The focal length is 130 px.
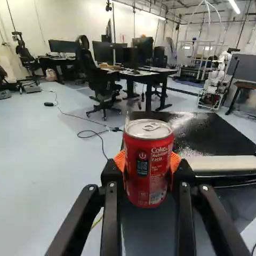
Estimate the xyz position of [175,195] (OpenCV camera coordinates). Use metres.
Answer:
(0.048, 0.068, 0.119)

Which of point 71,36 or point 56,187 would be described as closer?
point 56,187

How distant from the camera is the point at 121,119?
2333mm

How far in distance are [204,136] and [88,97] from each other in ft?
11.136

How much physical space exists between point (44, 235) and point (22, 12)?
5.970 m

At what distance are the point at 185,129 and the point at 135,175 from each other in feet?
1.396

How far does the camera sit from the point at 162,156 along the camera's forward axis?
0.451 ft

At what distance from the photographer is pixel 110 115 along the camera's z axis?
249.4cm

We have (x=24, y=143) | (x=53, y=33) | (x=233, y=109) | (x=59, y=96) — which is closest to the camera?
(x=24, y=143)

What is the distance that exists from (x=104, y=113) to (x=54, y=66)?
3954mm

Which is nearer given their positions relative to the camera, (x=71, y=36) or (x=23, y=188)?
(x=23, y=188)

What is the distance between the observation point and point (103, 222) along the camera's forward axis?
9.4 cm

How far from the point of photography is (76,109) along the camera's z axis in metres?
2.782

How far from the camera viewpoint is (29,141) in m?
1.831

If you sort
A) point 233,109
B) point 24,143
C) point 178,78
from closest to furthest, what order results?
point 24,143
point 233,109
point 178,78

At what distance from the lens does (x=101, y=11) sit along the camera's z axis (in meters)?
5.312

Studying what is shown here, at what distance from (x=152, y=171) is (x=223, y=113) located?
3.252m

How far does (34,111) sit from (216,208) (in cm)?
319.4

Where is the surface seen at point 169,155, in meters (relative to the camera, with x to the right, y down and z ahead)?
(0.048, 0.032, 0.143)

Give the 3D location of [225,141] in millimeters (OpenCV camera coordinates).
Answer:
(352, 47, 413)

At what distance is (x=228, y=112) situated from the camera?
8.392 ft

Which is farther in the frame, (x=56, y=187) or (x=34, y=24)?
(x=34, y=24)

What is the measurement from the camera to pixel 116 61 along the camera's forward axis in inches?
108.44
